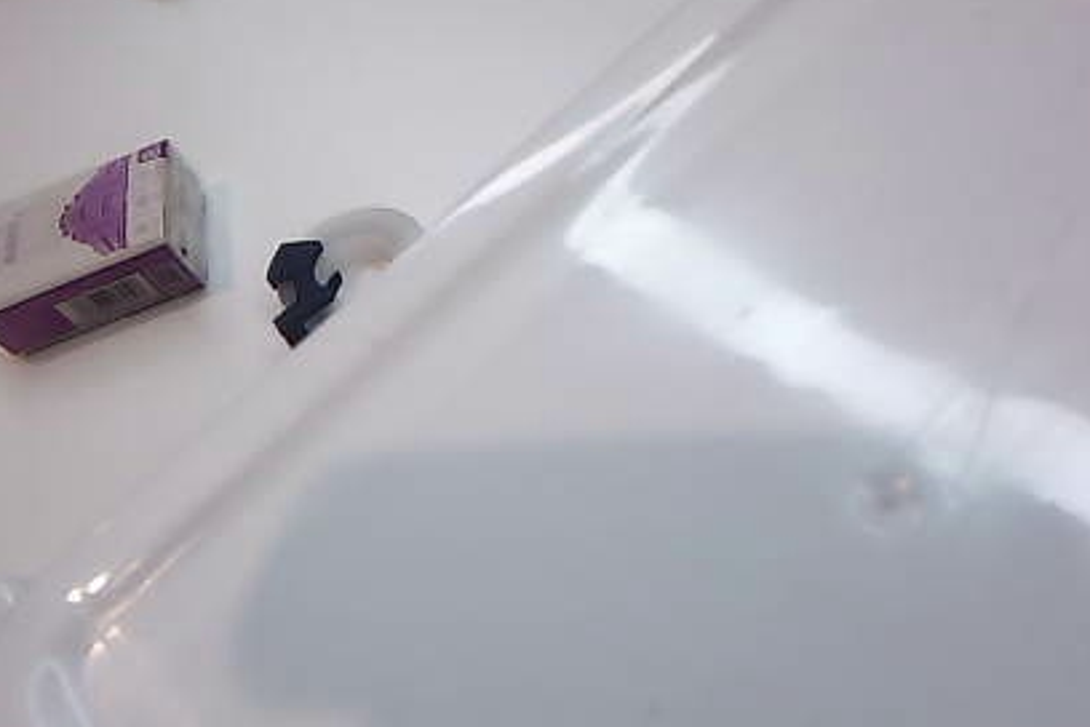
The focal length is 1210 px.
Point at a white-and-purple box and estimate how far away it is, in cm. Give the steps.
Position in the image: (110, 241)
Edges: (59, 184), (113, 320)
Apparent span = √((113 - 59)² + (320 - 184)²) = 146 px
True span ≈ 5.2 cm
Distance = focal length × true span / apparent span = 1210 × 5.2 / 146 = 43.1 cm
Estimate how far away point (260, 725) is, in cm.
18.3
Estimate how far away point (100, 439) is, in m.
0.38
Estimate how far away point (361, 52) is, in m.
0.45
